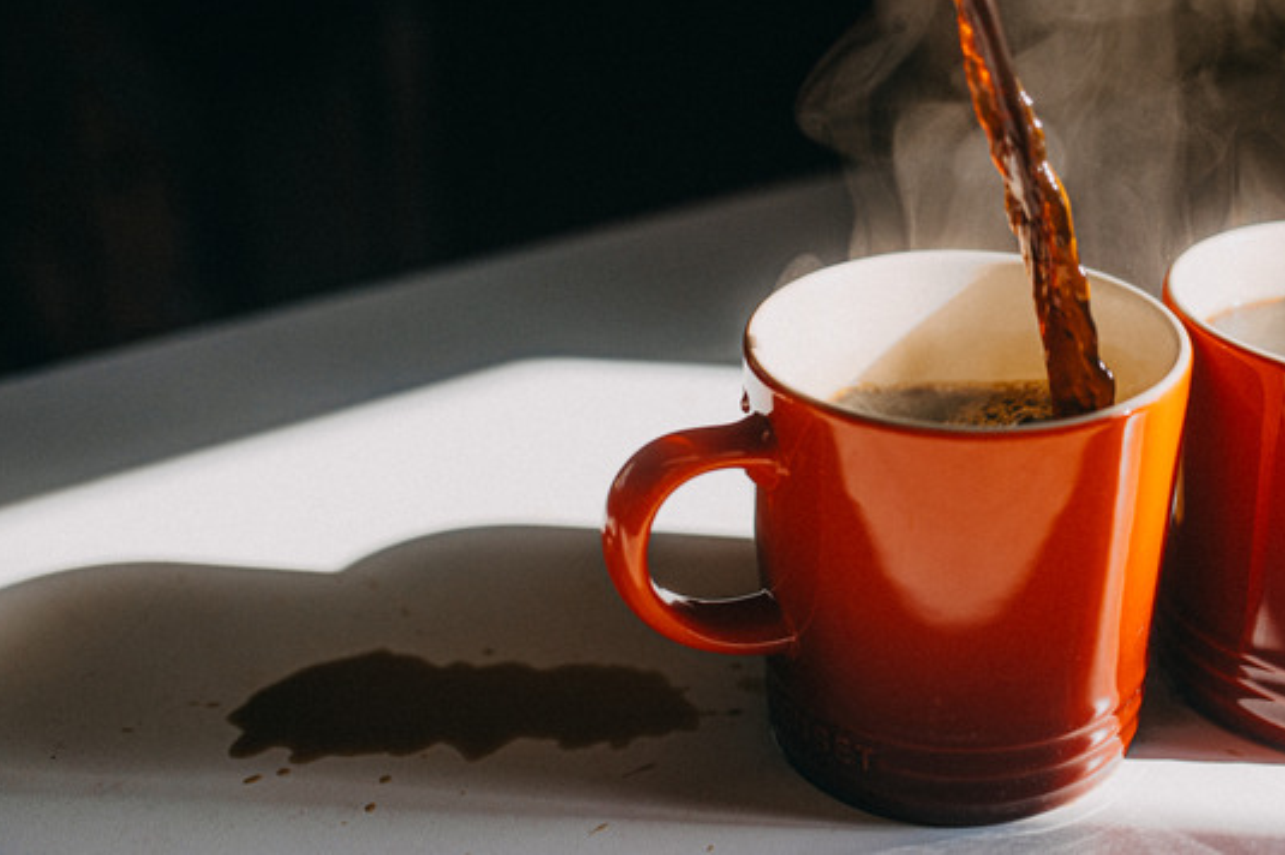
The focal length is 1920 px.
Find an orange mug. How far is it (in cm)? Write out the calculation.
Location: (930, 536)
Opposite edges: (901, 253), (964, 820)
Span in pixels = sqrt((964 - 901)**2 + (820 - 253)**2) = 570 px
Actual span ~ 11.5 cm
Depth = focal length * actual span / span in pixels = 1920 * 11.5 / 570 = 38.7 cm
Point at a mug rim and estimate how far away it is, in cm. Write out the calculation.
Location: (969, 431)
Opposite edges: (743, 354), (1190, 354)
Span in pixels = 1190 - 743 = 447 px
Actual span ~ 8.8 cm
Depth = focal length * actual span / span in pixels = 1920 * 8.8 / 447 = 37.8 cm
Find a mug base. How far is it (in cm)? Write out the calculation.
Location: (947, 769)
Opposite edges: (784, 755), (1110, 769)
Span in pixels = sqrt((1110 - 784)**2 + (769 - 755)**2) = 326 px
Actual span ~ 6.7 cm
Depth = focal length * actual span / span in pixels = 1920 * 6.7 / 326 = 39.5 cm
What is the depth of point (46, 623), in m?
0.45
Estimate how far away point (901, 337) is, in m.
0.45
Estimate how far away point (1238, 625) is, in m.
0.41
